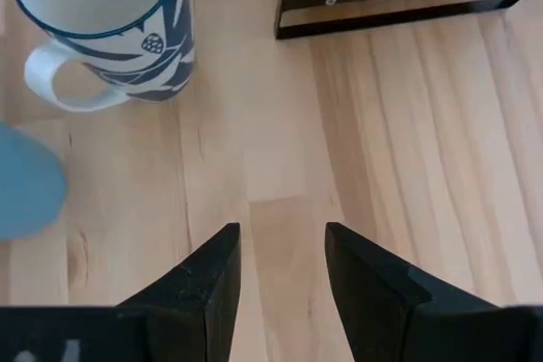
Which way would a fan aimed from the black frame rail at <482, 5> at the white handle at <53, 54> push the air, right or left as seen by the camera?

Left

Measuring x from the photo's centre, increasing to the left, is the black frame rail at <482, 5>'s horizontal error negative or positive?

Negative

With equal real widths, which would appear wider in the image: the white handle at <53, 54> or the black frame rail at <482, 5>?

The white handle

